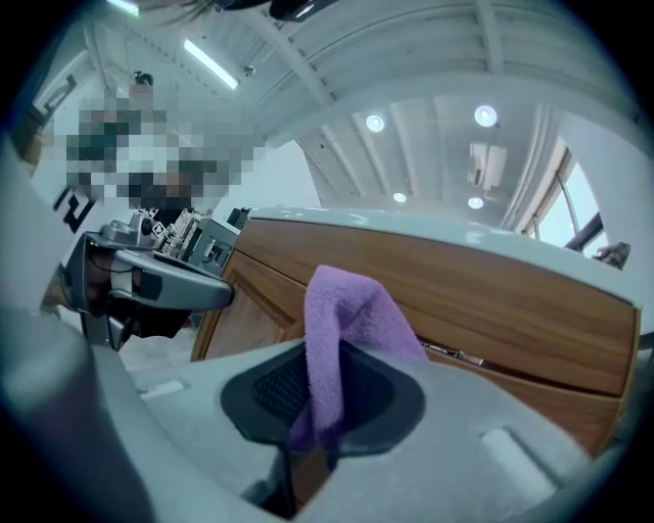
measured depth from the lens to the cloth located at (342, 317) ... 3.6 in
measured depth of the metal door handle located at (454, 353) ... 2.8 in
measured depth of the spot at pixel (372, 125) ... 130.5 in
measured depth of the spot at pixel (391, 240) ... 4.9 in
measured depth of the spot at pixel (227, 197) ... 90.2 in
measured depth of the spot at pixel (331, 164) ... 194.9 in
